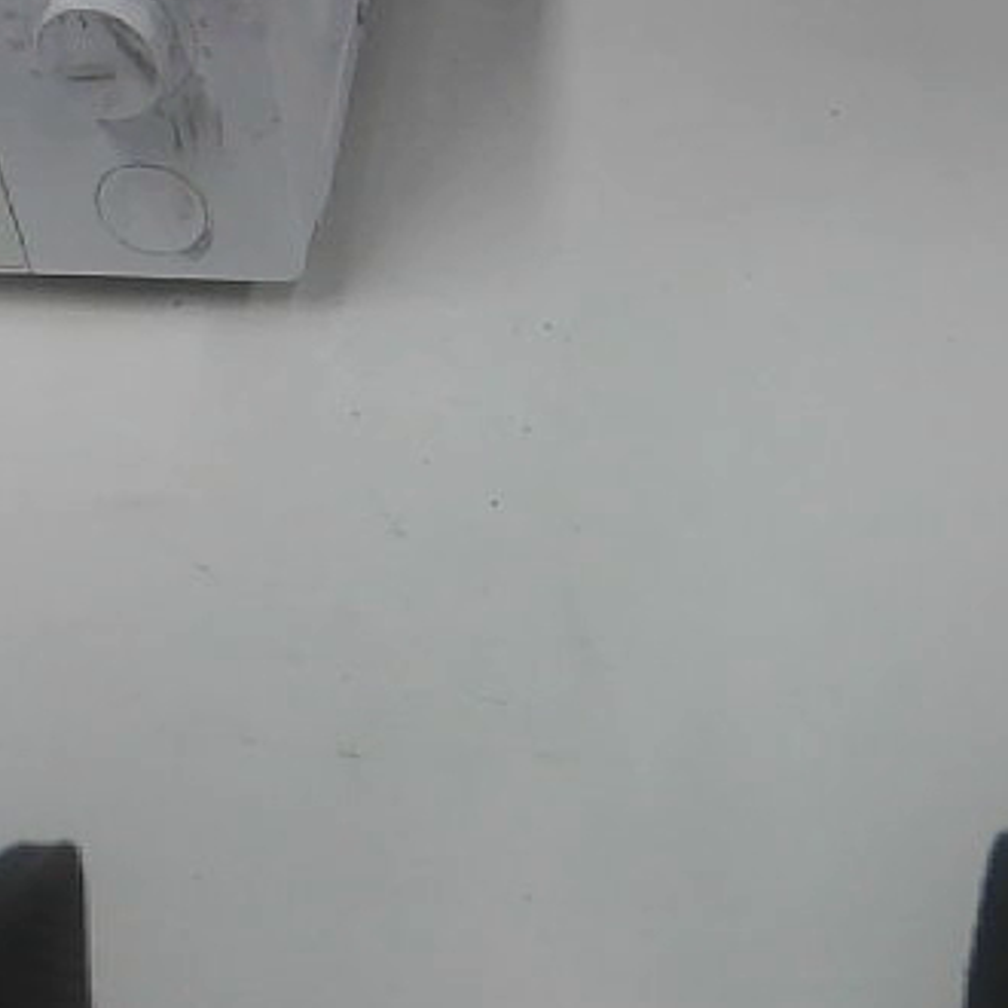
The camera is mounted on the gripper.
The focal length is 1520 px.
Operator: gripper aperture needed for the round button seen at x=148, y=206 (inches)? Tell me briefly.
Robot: I'd estimate 1.4 in.
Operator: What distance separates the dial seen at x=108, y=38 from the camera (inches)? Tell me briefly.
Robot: Close to 17.0 in.
